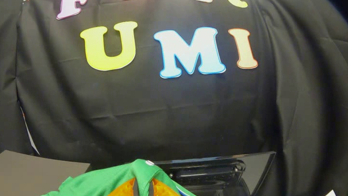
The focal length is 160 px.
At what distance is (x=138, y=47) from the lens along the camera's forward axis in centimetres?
82.1

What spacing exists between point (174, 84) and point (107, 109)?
40.2 cm

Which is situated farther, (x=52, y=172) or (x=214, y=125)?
(x=214, y=125)

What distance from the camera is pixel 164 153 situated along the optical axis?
2.900 feet

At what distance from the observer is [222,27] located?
835 mm

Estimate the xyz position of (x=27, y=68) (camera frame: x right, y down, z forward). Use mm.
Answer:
(-838, -246, 619)

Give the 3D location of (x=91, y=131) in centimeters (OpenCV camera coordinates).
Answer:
(-48.6, 22.0, 81.6)

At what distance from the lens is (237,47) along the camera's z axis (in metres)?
0.853

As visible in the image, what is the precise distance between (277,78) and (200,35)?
537 millimetres

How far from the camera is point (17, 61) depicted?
1.896ft

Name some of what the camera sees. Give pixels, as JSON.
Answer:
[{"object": "flat grey board", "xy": [12, 192]}]

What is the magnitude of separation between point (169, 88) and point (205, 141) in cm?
42.0

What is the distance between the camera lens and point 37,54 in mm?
644

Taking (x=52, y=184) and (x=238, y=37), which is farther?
(x=238, y=37)

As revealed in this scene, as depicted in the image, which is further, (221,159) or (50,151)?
(50,151)

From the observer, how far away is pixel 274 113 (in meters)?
0.822

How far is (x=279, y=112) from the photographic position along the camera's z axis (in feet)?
2.513

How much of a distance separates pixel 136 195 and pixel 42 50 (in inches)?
40.38
